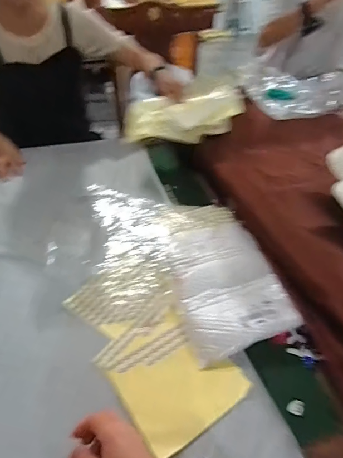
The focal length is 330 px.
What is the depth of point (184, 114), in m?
0.806
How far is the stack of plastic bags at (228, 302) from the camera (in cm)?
61.7
